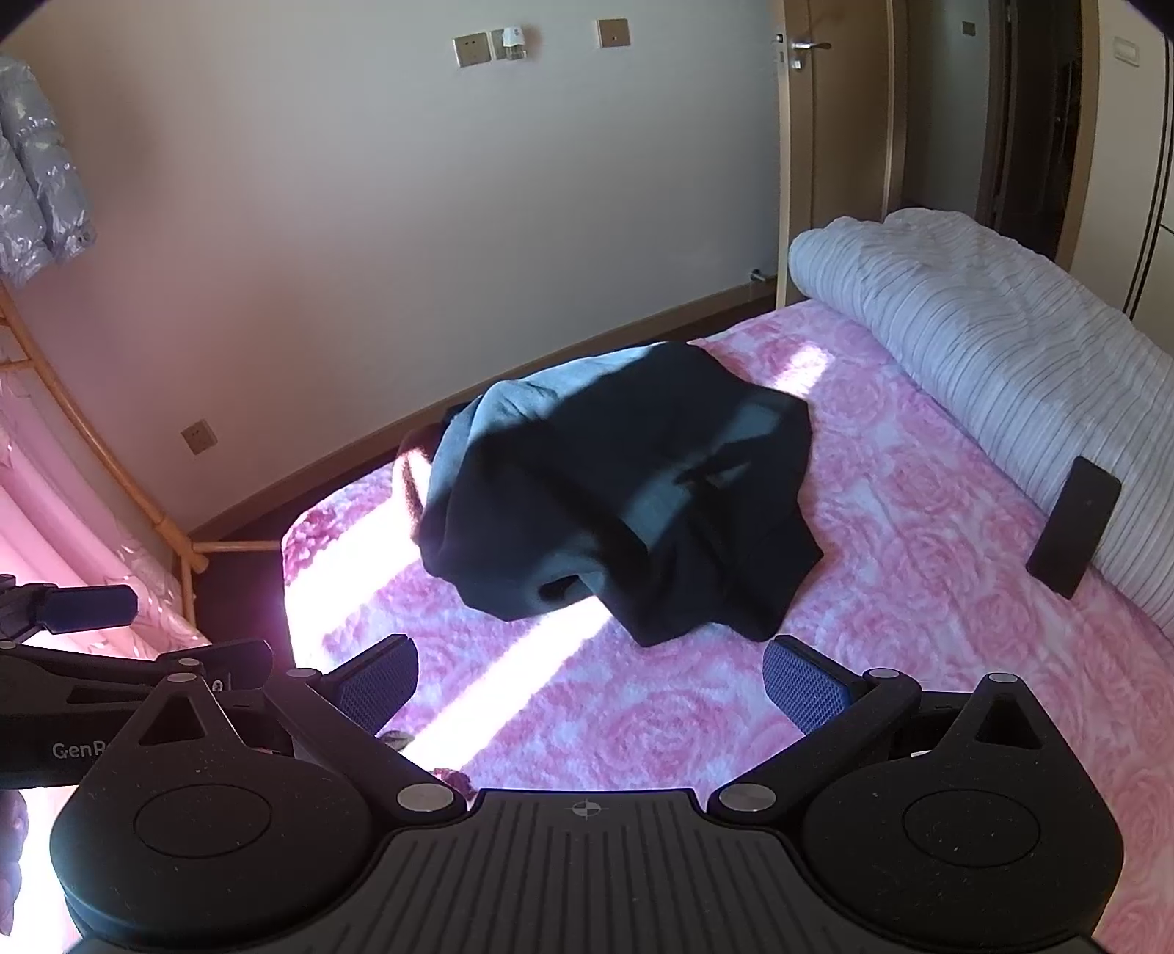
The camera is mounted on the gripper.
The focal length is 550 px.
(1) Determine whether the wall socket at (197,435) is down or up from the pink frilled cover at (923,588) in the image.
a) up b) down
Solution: a
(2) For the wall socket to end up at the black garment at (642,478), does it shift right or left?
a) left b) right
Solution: b
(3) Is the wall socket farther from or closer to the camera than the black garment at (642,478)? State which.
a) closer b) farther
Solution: b
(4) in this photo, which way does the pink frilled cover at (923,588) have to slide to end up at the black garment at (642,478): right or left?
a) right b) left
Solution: b
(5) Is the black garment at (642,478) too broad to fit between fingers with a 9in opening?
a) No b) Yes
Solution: b
